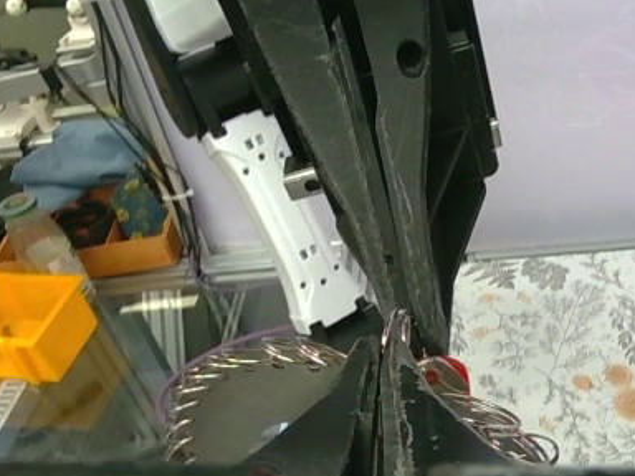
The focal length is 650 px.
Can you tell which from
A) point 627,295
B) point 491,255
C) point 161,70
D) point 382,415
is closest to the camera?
point 382,415

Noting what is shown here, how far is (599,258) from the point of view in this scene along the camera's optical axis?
79.2cm

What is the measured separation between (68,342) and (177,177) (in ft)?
0.817

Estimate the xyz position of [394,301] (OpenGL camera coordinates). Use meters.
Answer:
(0.021, -0.017, -0.172)

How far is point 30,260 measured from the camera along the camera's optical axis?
86.8cm

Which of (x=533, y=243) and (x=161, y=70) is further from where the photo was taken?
(x=533, y=243)

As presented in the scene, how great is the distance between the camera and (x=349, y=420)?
0.093 meters

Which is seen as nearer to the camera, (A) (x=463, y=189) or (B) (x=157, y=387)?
(A) (x=463, y=189)

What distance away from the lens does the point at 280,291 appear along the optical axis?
873mm

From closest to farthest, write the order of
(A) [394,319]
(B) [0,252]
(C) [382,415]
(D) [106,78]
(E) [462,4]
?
(C) [382,415], (A) [394,319], (E) [462,4], (D) [106,78], (B) [0,252]

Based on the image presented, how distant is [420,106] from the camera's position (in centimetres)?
17.1

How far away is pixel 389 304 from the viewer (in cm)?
17.3

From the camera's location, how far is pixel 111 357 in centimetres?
83.6

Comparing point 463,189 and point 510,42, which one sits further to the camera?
point 510,42

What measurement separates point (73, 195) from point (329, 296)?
24.03 inches

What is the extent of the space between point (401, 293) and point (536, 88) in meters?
0.665

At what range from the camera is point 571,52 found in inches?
28.67

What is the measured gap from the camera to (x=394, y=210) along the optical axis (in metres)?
0.173

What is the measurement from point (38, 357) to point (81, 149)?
1.376 ft

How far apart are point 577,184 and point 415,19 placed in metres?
0.737

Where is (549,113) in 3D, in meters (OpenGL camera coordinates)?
(0.285, 0.153, -0.777)

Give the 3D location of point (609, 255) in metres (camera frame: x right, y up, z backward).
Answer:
(0.372, -0.022, -0.791)

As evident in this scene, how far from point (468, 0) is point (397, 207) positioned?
0.075 meters
